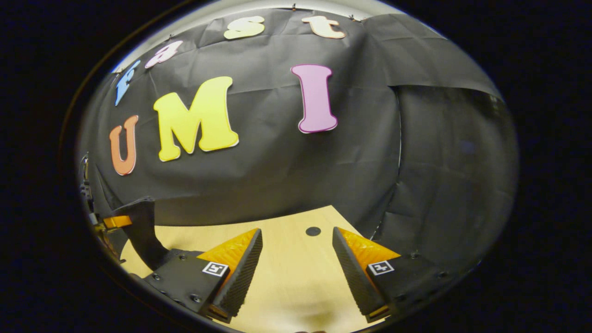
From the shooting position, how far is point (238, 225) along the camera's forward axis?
56.6 centimetres

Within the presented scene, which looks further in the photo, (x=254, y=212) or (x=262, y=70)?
(x=254, y=212)

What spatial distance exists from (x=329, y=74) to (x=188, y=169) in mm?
681

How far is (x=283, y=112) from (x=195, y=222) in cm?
65.9

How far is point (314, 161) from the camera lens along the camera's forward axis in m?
0.57

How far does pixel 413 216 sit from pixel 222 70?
1183 millimetres

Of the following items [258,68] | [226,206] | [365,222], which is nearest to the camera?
[258,68]

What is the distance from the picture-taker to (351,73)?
47.7 cm

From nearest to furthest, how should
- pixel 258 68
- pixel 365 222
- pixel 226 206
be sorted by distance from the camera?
pixel 258 68, pixel 226 206, pixel 365 222

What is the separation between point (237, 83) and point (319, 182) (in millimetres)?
555

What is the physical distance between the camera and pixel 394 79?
0.47 m

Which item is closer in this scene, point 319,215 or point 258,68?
point 258,68

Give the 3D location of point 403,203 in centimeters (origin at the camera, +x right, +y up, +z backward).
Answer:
(59.2, -21.2, -65.4)

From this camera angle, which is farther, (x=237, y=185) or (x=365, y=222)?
(x=365, y=222)

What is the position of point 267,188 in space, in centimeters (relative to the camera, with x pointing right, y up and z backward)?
(-11.7, -8.3, -56.3)

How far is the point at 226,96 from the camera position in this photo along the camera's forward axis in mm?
427

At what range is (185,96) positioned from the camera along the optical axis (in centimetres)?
38.1

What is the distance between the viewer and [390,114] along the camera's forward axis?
1.834 ft

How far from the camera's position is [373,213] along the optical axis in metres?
0.74

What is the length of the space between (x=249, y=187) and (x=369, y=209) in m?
0.63

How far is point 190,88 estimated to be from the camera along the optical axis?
1.233 feet

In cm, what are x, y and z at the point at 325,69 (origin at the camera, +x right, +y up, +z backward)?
(10.9, 43.7, -43.5)

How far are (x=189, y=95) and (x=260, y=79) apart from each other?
28.4cm
